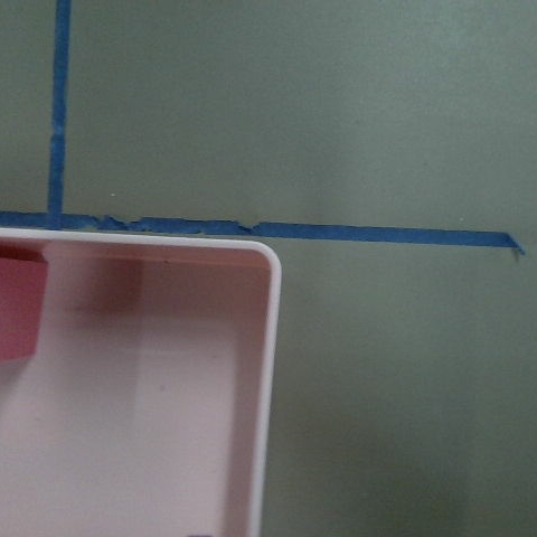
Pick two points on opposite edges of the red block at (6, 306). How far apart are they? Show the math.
Real size ~ 6.2 cm
Endpoints: (6, 258), (6, 359)
Size in pixels = 359 - 258 = 101 px
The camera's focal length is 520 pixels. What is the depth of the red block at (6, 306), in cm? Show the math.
Depth = focal length * real size / size in pixels = 520 * 6.2 / 101 = 31.9 cm
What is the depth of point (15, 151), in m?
0.352
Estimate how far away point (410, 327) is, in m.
0.351
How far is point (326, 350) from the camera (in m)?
0.351
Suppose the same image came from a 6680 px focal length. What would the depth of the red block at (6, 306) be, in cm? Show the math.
Depth = focal length * real size / size in pixels = 6680 * 6.2 / 101 = 410.1 cm
